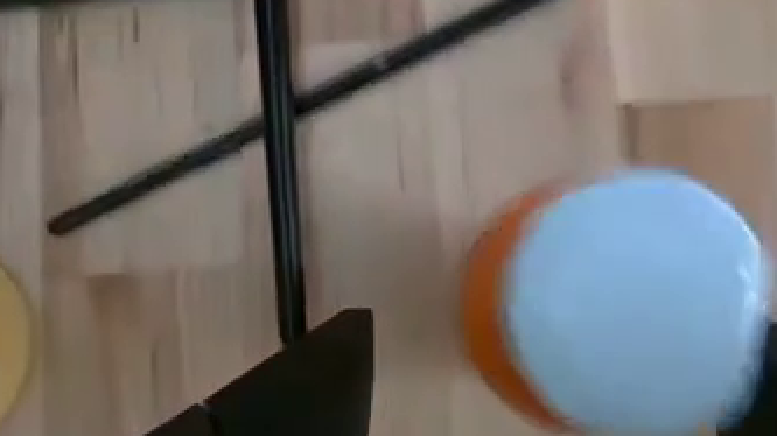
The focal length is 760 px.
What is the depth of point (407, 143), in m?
0.175
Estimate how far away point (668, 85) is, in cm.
18.1
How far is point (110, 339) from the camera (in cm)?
16.4
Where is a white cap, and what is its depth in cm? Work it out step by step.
Pixel: (638, 276)
Opposite edges: (505, 305), (766, 305)
Apparent size = 766 − 505 = 261 px
True size ≈ 2.6 cm
Depth = focal length × true size ÷ apparent size = 760 × 2.6 ÷ 261 = 7.6 cm
